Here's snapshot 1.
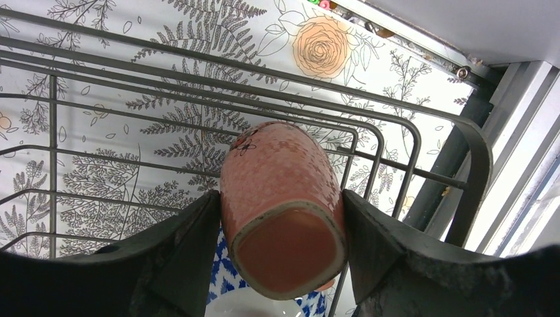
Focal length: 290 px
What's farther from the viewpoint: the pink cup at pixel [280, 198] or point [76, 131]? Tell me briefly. Point [76, 131] is the more distant one.
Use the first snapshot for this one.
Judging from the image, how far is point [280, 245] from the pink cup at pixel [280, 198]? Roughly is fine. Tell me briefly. Approximately 2 cm.
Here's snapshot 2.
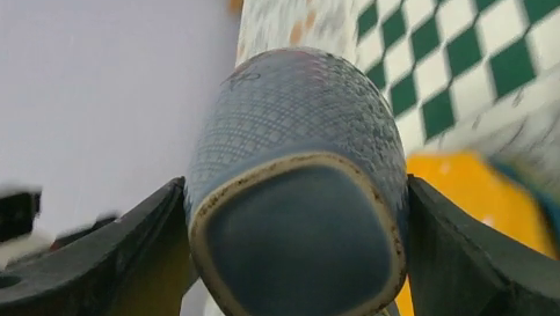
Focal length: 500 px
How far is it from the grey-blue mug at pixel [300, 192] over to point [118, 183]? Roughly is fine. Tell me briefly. It comes to 83 cm.
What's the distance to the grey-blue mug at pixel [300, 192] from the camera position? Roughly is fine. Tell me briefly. The depth is 10 cm.
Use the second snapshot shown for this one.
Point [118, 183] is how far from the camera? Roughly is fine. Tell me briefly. It's 89 cm away.
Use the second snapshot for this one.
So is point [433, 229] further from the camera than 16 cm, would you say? no
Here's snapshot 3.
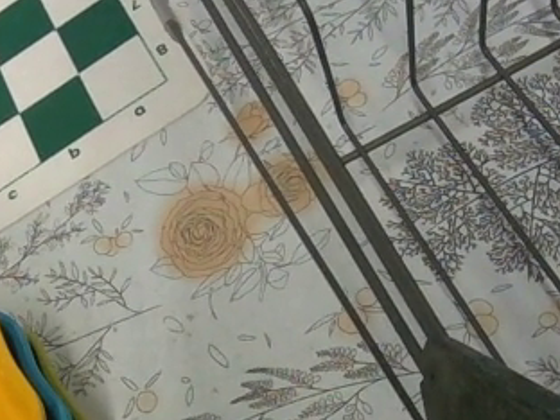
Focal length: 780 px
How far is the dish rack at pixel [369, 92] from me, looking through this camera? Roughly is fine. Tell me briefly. About 35 cm from the camera.
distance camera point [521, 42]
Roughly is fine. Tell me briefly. That's 34 cm.
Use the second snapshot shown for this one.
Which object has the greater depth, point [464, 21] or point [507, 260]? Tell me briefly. Point [464, 21].
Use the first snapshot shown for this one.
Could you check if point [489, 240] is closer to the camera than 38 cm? yes
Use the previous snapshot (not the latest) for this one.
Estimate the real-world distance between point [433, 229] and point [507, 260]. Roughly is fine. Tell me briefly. Around 3 cm.
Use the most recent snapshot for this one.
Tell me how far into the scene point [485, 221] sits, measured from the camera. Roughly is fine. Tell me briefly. Estimated at 31 cm.
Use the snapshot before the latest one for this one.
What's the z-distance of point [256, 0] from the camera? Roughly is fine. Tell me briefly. Depth: 86 cm.
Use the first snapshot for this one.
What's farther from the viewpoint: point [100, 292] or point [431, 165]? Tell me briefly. Farther: point [431, 165]
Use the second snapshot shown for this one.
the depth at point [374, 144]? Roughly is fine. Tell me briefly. I'd estimate 11 cm.
